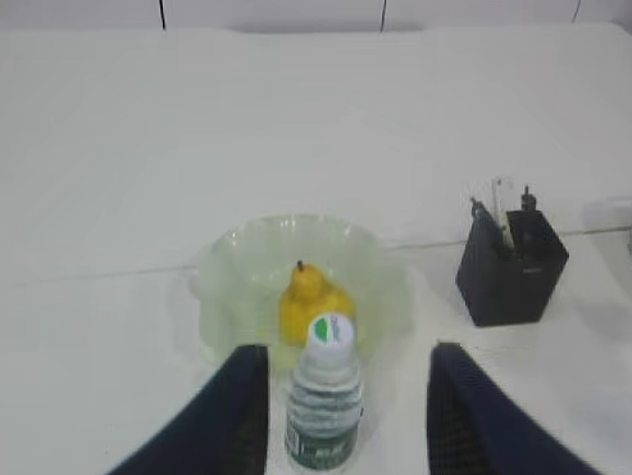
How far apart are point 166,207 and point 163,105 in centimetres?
23.5

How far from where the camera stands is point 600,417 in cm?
59.1

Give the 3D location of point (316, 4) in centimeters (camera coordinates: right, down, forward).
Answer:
(0.0, -42.1, 113.5)

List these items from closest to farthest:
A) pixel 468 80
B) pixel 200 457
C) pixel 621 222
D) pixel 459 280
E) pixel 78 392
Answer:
pixel 200 457
pixel 78 392
pixel 459 280
pixel 621 222
pixel 468 80

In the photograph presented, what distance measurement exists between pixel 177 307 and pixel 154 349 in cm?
5.6

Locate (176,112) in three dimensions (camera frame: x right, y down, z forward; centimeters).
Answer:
(-20.7, -18.6, 94.1)

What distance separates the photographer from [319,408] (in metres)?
0.459

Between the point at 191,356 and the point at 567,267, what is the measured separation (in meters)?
0.440

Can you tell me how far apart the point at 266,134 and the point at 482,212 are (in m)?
0.381

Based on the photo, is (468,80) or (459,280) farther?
(468,80)

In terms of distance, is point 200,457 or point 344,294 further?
point 344,294

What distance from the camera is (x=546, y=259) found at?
602 millimetres

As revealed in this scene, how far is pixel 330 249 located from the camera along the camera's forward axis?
70.0 centimetres

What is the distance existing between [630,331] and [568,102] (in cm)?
48.4

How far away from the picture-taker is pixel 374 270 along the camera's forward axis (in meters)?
0.669

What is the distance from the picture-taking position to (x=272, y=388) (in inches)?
23.56

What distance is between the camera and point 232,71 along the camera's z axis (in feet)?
3.403

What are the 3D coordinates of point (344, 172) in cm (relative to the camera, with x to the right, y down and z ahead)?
(3.8, -8.8, 85.3)

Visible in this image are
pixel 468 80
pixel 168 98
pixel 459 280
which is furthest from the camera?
pixel 468 80

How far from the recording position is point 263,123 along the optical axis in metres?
0.930

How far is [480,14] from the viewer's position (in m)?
1.201

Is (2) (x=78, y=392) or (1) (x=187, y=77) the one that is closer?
(2) (x=78, y=392)

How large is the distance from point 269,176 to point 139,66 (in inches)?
13.97
